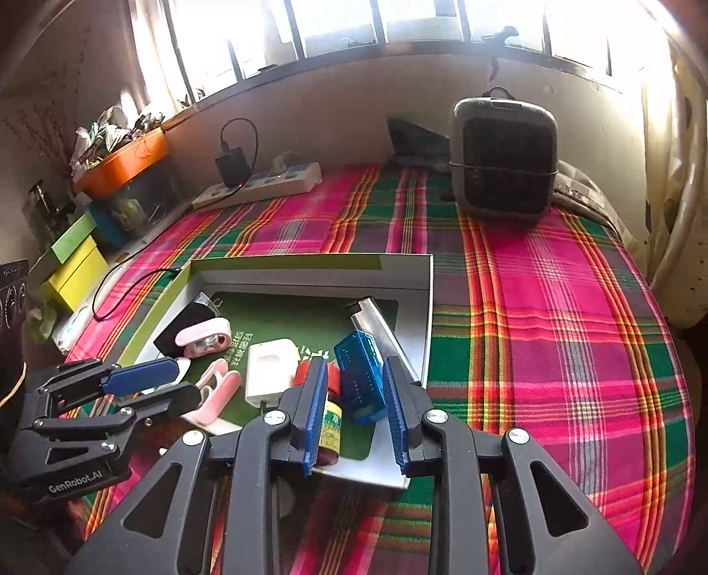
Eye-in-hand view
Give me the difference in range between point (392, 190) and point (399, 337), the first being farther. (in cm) About 16.7 centimetres.
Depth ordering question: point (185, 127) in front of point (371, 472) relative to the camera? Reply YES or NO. NO.
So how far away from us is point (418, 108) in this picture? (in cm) About 34.9 centimetres.
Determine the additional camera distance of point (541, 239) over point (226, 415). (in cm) About 7.0 centimetres.
